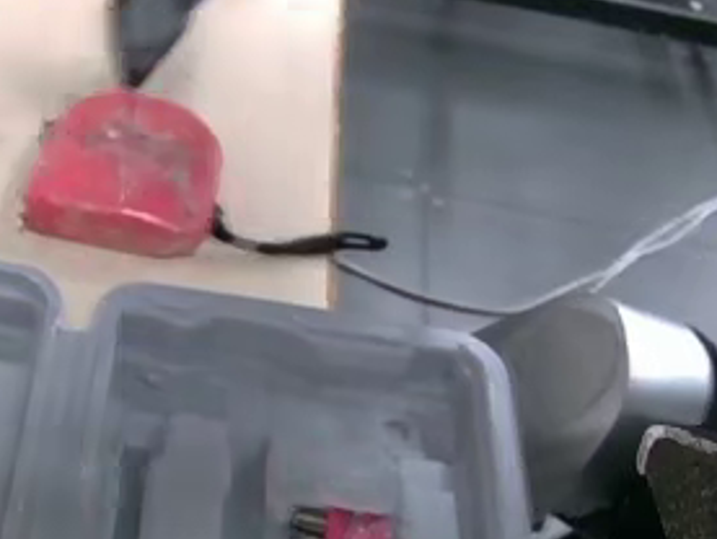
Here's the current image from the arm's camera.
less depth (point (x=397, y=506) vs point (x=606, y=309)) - Point (x=397, y=506).
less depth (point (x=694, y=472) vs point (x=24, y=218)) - Point (x=694, y=472).
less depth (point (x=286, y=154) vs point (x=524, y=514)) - Point (x=524, y=514).
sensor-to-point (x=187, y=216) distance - 12.6in.
